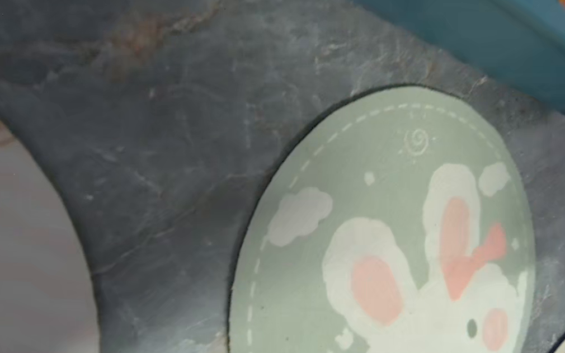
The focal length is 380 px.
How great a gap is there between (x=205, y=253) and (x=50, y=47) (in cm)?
7.2

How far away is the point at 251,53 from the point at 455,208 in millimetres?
121

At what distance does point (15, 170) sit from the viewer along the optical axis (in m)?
0.12

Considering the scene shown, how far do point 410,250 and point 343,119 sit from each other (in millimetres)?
66

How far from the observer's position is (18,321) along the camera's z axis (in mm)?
116

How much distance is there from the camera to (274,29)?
0.14 metres

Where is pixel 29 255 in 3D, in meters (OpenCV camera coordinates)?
(-0.069, 0.021, 0.116)

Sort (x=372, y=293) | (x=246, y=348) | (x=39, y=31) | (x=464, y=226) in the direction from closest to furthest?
(x=39, y=31)
(x=246, y=348)
(x=372, y=293)
(x=464, y=226)

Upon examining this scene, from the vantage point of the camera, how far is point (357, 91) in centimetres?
15.8

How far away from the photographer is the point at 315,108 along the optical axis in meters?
0.15

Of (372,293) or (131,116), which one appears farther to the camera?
(372,293)

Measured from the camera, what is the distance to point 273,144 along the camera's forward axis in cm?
14.4

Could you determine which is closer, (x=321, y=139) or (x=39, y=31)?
(x=39, y=31)

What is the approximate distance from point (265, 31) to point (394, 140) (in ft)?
0.23

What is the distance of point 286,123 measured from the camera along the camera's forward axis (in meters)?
0.15

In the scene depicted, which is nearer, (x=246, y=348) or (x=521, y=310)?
(x=246, y=348)

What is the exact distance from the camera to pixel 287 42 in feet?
0.48

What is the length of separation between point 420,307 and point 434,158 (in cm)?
6.8

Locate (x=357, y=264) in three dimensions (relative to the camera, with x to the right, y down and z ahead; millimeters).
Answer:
(33, 35, 158)

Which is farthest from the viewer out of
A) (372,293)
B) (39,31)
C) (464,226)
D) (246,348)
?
(464,226)

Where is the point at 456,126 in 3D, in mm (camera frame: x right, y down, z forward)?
(88, -24, 180)

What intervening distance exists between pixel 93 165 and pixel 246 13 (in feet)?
0.23

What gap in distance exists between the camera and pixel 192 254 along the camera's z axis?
5.23 inches
